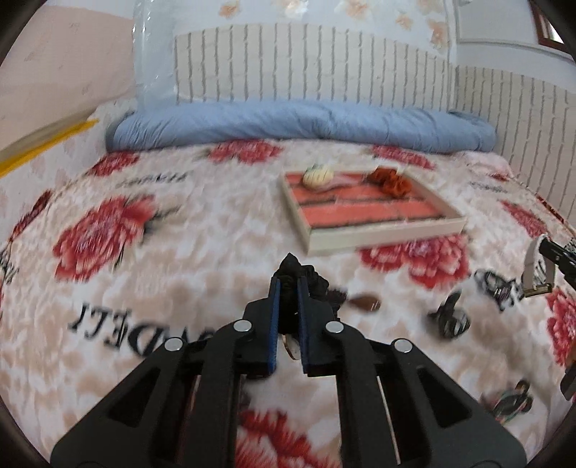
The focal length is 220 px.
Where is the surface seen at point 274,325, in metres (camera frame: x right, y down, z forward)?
(-0.005, 0.036, 0.077)

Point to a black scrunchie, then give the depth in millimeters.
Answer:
(292, 274), 130 millimeters

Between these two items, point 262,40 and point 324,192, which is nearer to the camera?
point 324,192

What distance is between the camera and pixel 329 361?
6.1 cm

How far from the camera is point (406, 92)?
107.7cm

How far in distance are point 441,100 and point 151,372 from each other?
1791mm

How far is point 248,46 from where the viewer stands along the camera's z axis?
898mm

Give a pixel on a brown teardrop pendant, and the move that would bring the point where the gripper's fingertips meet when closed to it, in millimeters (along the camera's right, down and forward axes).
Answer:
[365, 302], offset (89, 49, 103)

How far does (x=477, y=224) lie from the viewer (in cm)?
37.7

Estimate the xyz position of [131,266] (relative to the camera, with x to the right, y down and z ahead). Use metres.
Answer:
(-0.222, 0.054, 0.256)

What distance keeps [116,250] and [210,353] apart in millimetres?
338

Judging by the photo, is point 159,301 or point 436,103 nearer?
point 159,301

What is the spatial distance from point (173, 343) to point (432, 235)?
0.406 metres

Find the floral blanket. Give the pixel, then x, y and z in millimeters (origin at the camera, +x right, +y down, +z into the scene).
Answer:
(180, 252), at (-153, 33, 290)

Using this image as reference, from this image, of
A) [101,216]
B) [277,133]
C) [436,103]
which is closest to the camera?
[101,216]

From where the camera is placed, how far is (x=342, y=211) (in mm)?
390

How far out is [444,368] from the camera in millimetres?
152

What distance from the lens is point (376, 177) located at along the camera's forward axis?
1.531 feet

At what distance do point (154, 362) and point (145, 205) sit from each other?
0.436 metres

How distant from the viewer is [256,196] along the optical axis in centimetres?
42.4
